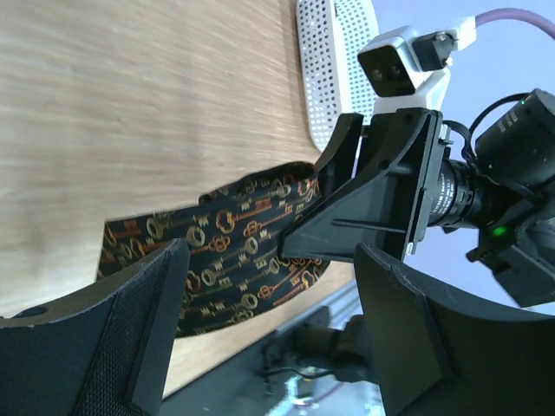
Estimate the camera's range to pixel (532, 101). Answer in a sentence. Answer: From the viewpoint of this photo, pixel (532, 101) is 21.9 centimeters away.
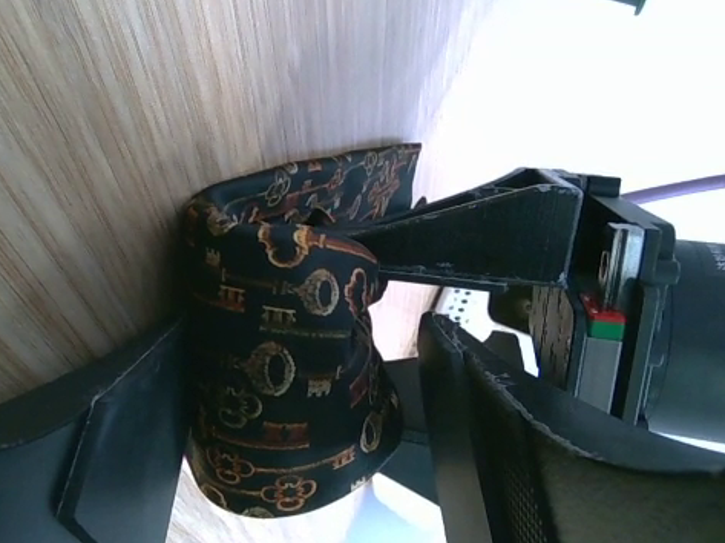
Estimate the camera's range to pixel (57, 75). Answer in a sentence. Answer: From the viewpoint of this photo, pixel (57, 75) is 8.4 centimeters away.
